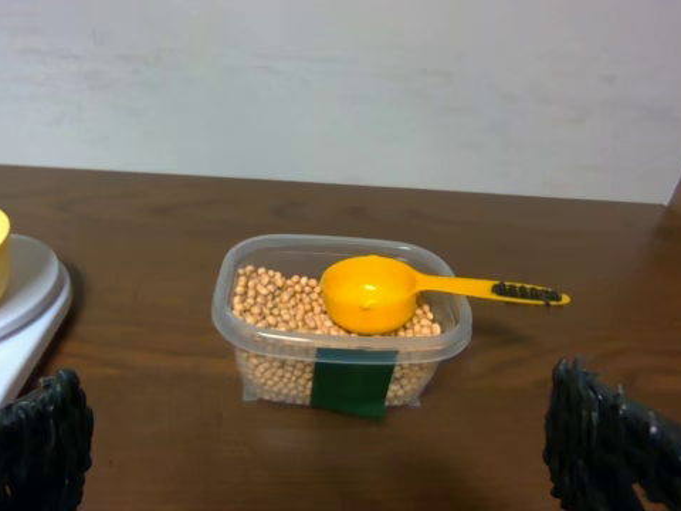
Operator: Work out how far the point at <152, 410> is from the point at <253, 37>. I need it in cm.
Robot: about 42.0 cm
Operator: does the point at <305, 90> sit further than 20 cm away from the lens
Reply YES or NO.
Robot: YES
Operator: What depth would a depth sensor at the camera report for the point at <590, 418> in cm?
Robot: about 8.0 cm
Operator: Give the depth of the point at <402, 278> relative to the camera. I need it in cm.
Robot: about 30.8 cm
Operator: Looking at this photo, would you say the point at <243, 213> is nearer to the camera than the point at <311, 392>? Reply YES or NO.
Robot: NO
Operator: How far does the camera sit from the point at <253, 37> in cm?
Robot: about 51.8 cm
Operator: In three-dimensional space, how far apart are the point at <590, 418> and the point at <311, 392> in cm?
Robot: about 21.9 cm
